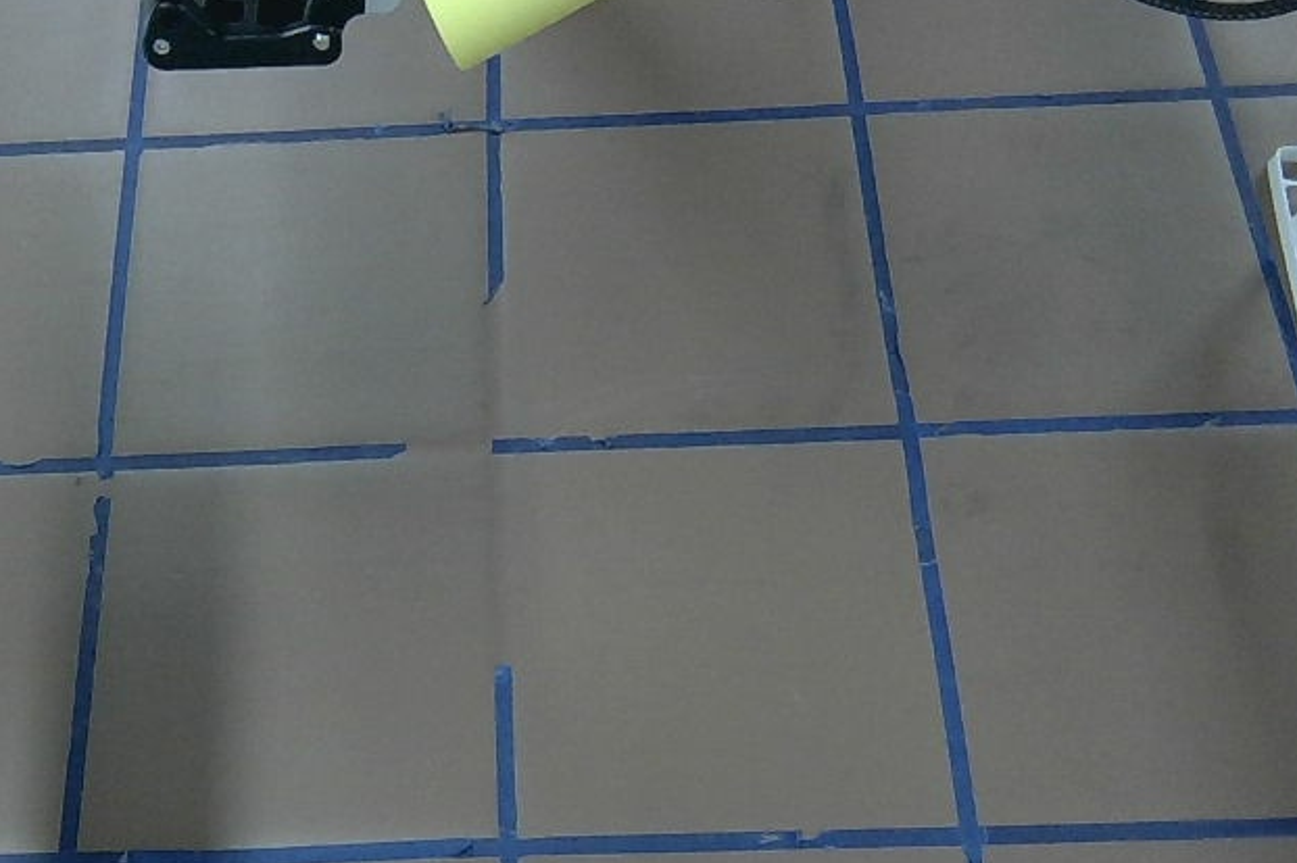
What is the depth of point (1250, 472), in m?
0.851
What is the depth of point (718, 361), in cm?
90.1
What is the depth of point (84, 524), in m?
0.874
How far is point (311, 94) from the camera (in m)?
0.998
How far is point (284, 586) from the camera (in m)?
0.855
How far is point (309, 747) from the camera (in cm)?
81.1
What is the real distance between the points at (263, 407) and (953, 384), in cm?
42.2
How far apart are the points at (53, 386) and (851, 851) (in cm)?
54.9
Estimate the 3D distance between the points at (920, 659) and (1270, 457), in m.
0.250
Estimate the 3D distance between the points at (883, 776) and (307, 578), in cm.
34.3
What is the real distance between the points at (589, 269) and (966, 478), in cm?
26.6
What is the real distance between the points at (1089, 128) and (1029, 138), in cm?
4.1
